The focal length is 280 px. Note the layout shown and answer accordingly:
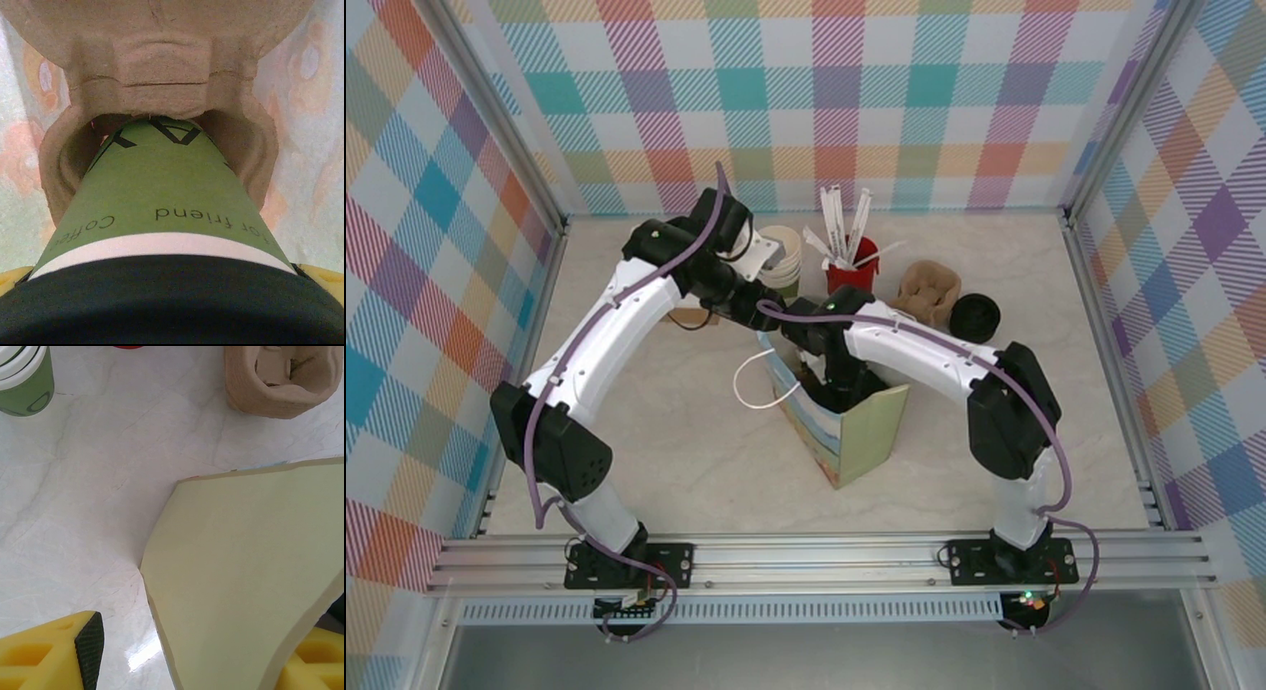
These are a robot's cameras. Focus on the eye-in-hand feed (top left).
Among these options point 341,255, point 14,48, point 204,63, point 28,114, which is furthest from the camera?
point 341,255

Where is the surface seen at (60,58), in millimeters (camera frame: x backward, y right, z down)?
(-94, -38, -39)

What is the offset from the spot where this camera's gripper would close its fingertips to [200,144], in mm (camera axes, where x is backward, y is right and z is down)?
(-10, 13, -45)

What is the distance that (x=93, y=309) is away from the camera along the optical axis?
0.152ft

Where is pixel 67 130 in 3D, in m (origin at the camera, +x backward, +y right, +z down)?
(-0.105, -0.040, -0.016)

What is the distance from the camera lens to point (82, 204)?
77mm

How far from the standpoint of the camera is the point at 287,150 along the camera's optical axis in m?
0.175

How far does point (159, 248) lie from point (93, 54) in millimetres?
72

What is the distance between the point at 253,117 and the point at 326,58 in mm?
66

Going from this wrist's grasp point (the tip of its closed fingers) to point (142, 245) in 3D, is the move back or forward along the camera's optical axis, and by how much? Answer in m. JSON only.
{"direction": "back", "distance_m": 0.036}

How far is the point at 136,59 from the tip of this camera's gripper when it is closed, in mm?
74

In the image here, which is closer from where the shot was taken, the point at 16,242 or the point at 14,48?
the point at 14,48

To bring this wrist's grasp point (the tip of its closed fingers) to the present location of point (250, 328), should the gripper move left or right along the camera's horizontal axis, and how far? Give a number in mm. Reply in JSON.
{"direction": "right", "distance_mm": 17}

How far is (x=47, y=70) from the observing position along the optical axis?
0.148 meters

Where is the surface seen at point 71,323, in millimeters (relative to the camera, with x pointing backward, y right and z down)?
(-46, -17, 25)

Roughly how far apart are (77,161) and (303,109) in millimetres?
124

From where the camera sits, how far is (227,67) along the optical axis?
0.329 feet

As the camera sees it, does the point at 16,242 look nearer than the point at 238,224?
No

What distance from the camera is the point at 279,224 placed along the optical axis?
0.701 ft

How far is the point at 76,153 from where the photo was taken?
12.2cm

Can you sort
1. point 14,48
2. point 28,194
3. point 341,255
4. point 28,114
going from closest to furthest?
point 14,48
point 28,114
point 28,194
point 341,255

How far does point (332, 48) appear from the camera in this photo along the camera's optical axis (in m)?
0.140

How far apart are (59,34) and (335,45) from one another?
126mm

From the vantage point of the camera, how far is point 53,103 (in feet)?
0.523

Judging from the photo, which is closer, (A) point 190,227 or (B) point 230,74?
(A) point 190,227

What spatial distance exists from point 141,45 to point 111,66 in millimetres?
13

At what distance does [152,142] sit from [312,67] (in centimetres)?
10.2
